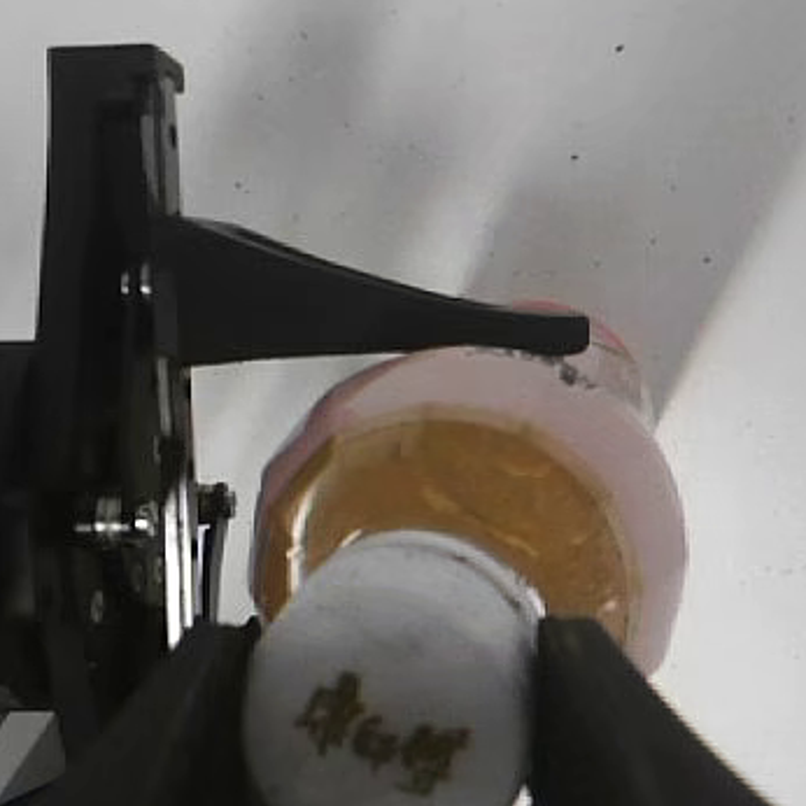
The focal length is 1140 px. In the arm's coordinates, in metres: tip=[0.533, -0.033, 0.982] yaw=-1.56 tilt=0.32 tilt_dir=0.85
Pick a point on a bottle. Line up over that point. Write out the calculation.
Bottle: pixel (471, 492)
Spot straight below the gripper: (395, 707)
Gap right in the image ≈ 0.005 m
Gap up in the image ≈ 0.020 m
Image right, in the arm's axes = (cos(yaw), sin(yaw)) = (cos(-1.56), sin(-1.56)) = (0.011, -1.000)
Image up, in the arm's axes = (-sin(yaw), cos(yaw)) = (1.000, 0.011)
Move = gap right × image right + gap up × image up = 0.005 × (0.011, -1.000) + 0.020 × (1.000, 0.011) = (0.020, -0.005) m
New position = tip + move = (0.533, -0.033) + (0.020, -0.005) = (0.553, -0.038) m
Length of the move = √(0.020² + (-0.005)²) = 0.021 m
Lined up before the move (within 0.02 m)? 0.021 ≥ 0.02, so no
